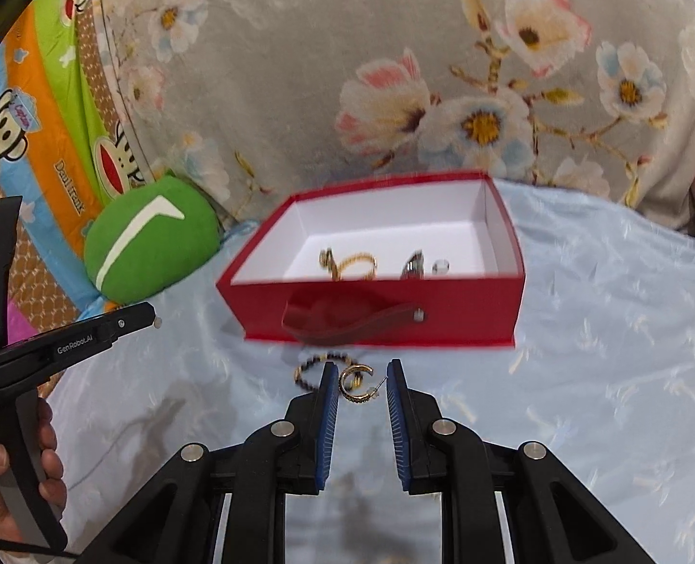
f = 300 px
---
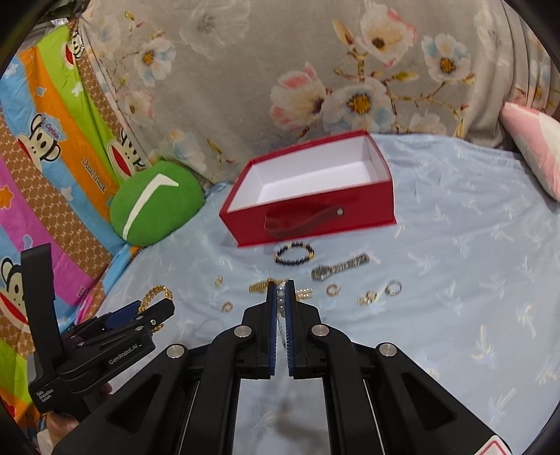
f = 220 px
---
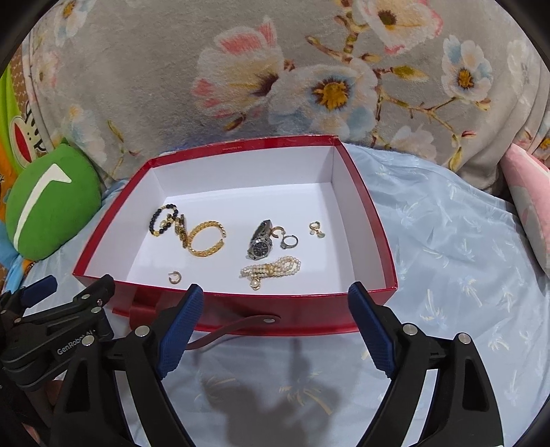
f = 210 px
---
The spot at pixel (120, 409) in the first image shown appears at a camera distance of 30 cm.
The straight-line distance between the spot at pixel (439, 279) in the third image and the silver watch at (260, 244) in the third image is 25 cm.
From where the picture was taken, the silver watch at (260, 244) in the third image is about 26 cm away.
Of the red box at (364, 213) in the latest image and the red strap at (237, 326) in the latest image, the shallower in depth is the red strap.
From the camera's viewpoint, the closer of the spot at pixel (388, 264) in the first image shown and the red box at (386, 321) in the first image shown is the red box at (386, 321) in the first image shown.
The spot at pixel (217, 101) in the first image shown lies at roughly 48 cm from the camera.
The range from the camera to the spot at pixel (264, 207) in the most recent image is 33 cm.
